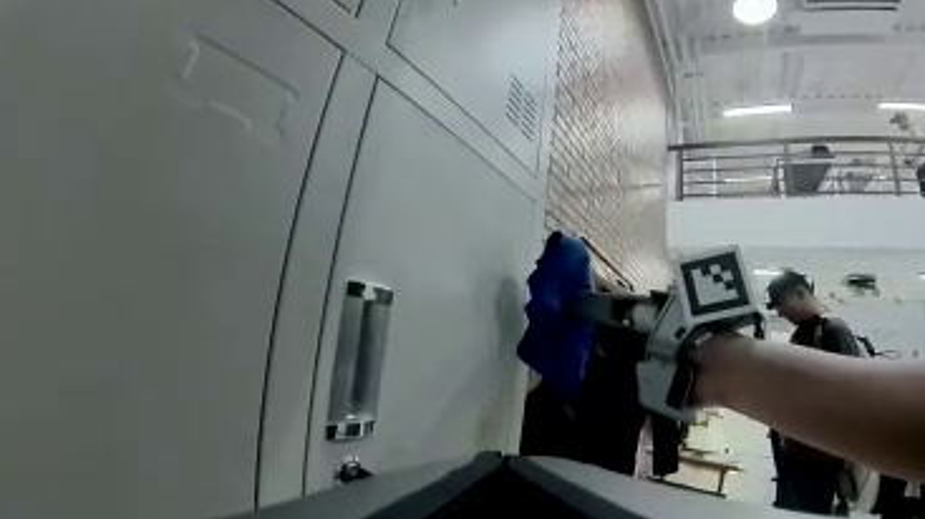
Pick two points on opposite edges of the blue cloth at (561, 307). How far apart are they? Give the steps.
True size ≈ 16.3 cm
Endpoints: (548, 383), (574, 237)
Apparent size = √((574 − 548)² + (383 − 237)²) = 148 px
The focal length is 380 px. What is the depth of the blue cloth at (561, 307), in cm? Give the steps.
Distance from the camera = focal length × true size / apparent size = 380 × 16.3 / 148 = 41.9 cm
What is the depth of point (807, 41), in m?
3.730
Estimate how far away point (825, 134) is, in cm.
447.4
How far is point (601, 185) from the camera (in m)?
2.220
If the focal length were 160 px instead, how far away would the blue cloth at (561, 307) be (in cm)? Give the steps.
Distance from the camera = focal length × true size / apparent size = 160 × 16.3 / 148 = 17.6 cm
